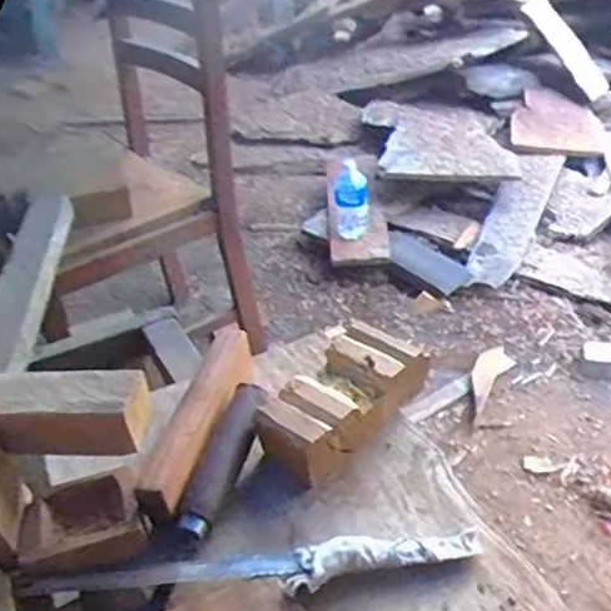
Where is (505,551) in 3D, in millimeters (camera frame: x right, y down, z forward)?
(137, 168, 476)

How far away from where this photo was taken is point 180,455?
0.52 metres

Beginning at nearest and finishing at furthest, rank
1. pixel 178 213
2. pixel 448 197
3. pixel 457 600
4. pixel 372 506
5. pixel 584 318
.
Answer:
1. pixel 457 600
2. pixel 372 506
3. pixel 178 213
4. pixel 584 318
5. pixel 448 197

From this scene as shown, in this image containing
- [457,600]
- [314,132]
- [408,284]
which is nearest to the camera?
[457,600]

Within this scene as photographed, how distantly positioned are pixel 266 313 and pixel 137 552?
1.42 metres

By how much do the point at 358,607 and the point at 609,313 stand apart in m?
1.52

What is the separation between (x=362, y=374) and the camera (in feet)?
1.90

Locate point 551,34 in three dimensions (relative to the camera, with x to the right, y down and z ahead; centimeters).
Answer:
(92.1, -101.5, 260.7)

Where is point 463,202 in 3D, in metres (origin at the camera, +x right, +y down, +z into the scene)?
(0.516, -0.337, 2.270)

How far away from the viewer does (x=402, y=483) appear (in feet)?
1.74

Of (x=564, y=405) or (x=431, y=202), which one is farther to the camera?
(x=431, y=202)

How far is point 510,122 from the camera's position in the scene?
2416 millimetres

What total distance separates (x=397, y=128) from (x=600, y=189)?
694 millimetres

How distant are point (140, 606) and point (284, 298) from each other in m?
1.53

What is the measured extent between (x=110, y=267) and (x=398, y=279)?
0.86 m

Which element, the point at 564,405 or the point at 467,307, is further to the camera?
the point at 467,307

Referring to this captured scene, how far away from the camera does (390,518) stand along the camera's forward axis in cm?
50.3

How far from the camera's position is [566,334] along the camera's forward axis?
172.9 centimetres

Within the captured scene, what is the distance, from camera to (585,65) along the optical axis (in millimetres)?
2603

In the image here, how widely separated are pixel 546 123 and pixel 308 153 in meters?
0.91

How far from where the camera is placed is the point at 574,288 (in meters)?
1.84

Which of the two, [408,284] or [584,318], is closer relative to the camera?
[584,318]

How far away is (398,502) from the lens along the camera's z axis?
517mm
